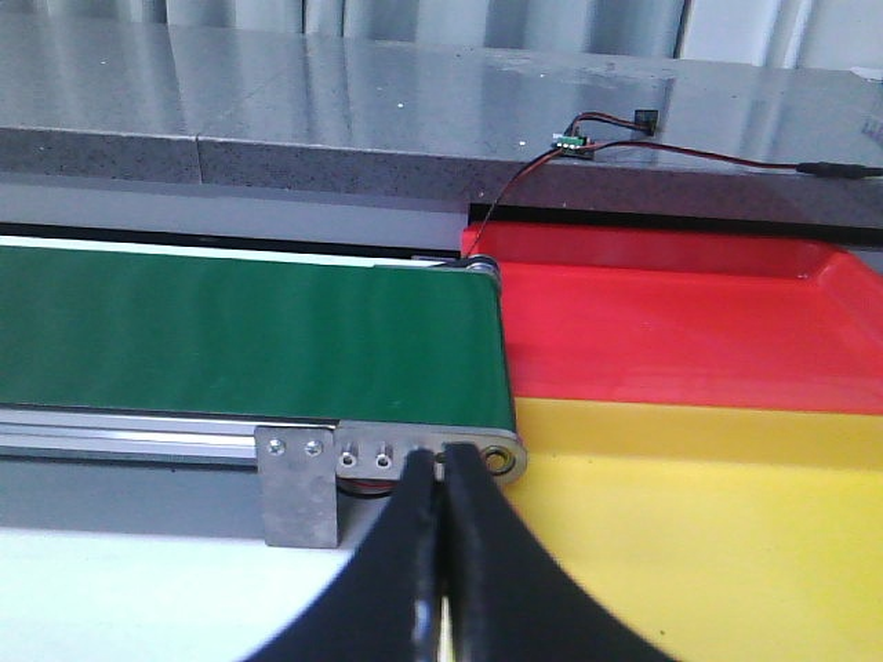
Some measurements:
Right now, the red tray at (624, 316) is 426 millimeters from the gripper tips.
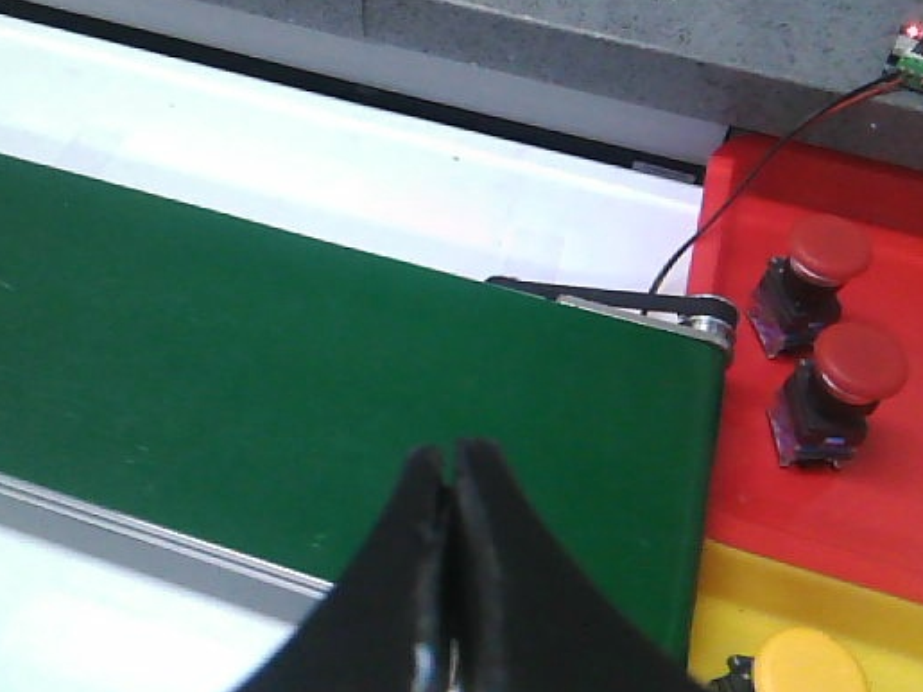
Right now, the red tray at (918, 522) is 373 millimeters from the gripper tips.
